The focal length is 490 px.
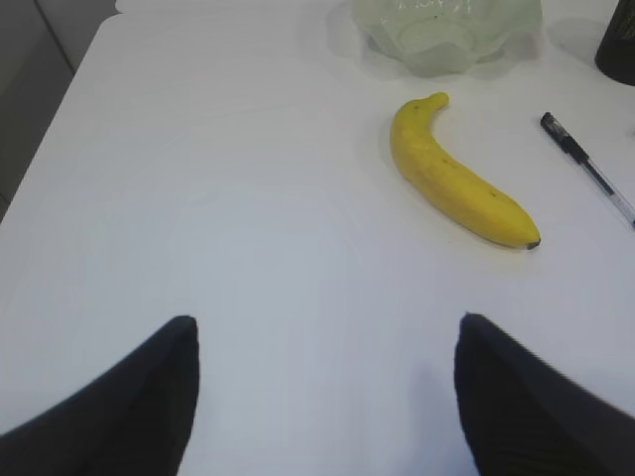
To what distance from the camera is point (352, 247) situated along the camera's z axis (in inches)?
16.56

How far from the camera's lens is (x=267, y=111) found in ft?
1.762

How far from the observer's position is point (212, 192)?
467mm

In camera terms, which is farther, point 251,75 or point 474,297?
point 251,75

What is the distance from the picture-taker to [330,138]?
0.505 metres

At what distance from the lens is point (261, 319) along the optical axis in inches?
15.08

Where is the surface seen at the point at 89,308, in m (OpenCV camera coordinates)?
(-0.184, 0.070, 0.396)

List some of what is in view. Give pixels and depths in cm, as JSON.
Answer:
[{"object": "pale green ruffled plate", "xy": [516, 24], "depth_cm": 56.1}, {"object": "yellow banana", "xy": [458, 178], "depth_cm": 41.0}]

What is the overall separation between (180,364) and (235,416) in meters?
0.257

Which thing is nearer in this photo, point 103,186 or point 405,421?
point 405,421

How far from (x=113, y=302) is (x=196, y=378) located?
31.3cm

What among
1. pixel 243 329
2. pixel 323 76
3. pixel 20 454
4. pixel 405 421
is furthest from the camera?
pixel 323 76

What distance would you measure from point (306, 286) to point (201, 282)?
0.087m

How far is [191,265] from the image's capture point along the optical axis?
41.8cm

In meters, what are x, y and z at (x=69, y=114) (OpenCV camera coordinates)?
(-0.277, -0.120, 0.551)

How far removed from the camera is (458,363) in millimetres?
116

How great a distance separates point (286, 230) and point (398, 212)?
0.103m

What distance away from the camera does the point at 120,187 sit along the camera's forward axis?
47.8 centimetres
